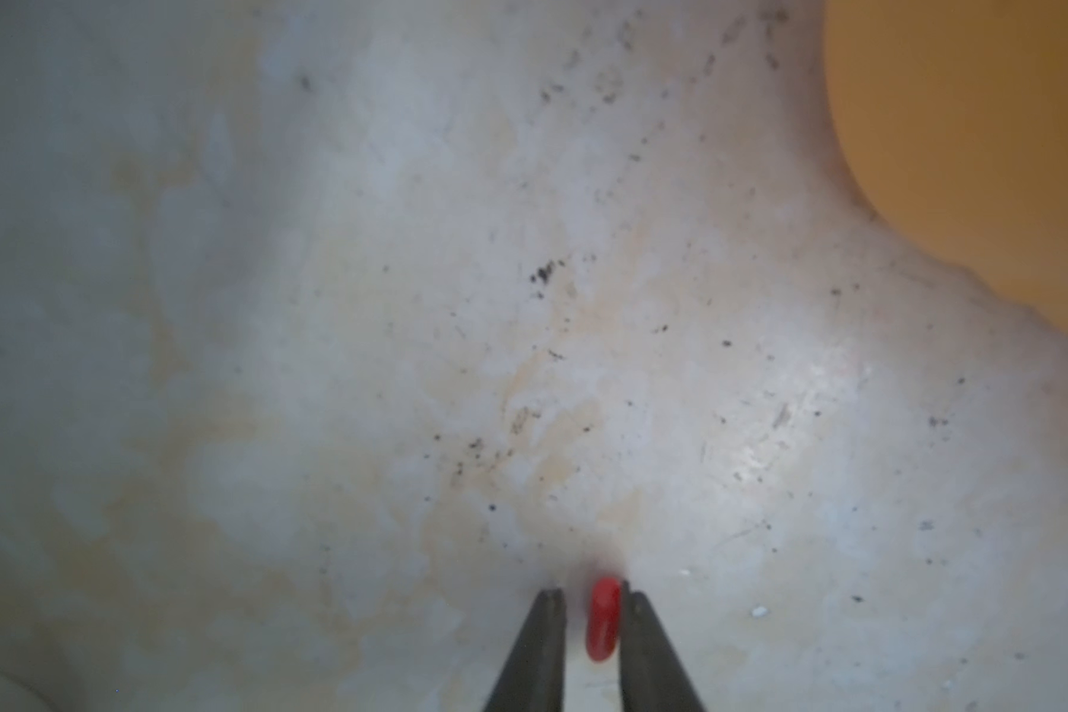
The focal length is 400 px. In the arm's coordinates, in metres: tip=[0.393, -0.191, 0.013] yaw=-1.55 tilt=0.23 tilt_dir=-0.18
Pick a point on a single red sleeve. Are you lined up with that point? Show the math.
Single red sleeve: at (603, 616)
Spot straight below the gripper: (578, 599)
Gap right in the image ≈ 0.006 m
Gap up in the image ≈ -0.002 m
Image right, in the arm's axes = (cos(yaw), sin(yaw)) = (cos(-1.55), sin(-1.55)) = (0.021, -1.000)
Image up, in the arm's axes = (-sin(yaw), cos(yaw)) = (1.000, 0.021)
Move = gap right × image right + gap up × image up = 0.006 × (0.021, -1.000) + (-0.002) × (1.000, 0.021) = (-0.002, -0.006) m
New position = tip + move = (0.393, -0.191) + (-0.002, -0.006) = (0.391, -0.197) m
Distance to move = √((-0.002)² + (-0.006)²) = 0.006 m
Lined up (within 0.02 m)? 0.006 < 0.02, so yes
